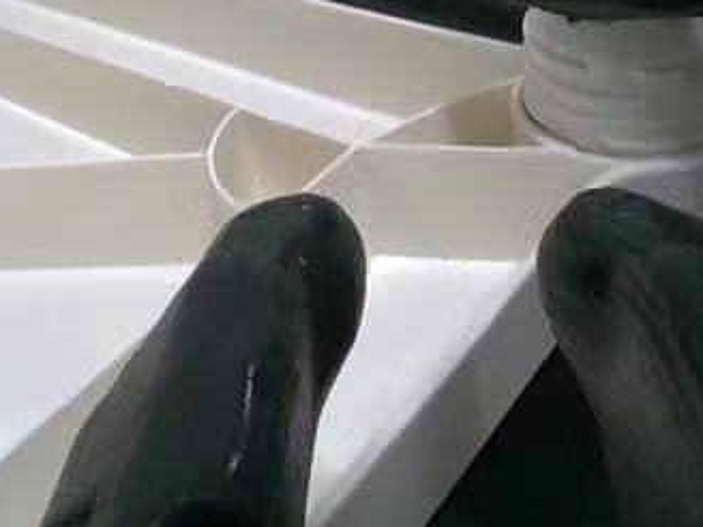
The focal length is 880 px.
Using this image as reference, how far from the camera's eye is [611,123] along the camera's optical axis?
0.549ft

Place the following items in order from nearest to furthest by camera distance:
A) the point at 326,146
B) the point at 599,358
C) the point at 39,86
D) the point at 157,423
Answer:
1. the point at 157,423
2. the point at 599,358
3. the point at 326,146
4. the point at 39,86

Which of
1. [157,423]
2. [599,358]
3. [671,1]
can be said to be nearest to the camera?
[157,423]

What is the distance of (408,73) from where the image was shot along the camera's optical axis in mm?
223

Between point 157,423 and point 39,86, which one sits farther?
point 39,86

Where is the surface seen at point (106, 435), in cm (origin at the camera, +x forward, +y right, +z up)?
(6.5, -1.8, -1.2)

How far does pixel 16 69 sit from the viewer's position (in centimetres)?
27.1

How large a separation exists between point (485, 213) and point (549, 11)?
45mm

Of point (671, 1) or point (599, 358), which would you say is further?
point (671, 1)

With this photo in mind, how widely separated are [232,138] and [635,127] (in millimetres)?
88

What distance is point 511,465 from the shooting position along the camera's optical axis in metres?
0.15

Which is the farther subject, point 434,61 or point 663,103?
point 434,61

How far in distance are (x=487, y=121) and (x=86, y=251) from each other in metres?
0.10

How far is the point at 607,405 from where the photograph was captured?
0.08 m

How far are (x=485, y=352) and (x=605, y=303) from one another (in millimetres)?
70

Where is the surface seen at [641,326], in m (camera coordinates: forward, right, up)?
(0.072, 0.024, -0.005)

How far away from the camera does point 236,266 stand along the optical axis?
0.08m

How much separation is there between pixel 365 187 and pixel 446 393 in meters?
0.05

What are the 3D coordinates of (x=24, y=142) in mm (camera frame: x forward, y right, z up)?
(256, -96, 36)

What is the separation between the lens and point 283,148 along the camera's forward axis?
0.20 metres

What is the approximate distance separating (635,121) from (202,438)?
0.13 meters

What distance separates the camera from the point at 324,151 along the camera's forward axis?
19.1 centimetres

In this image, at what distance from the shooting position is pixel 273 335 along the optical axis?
2.74 inches
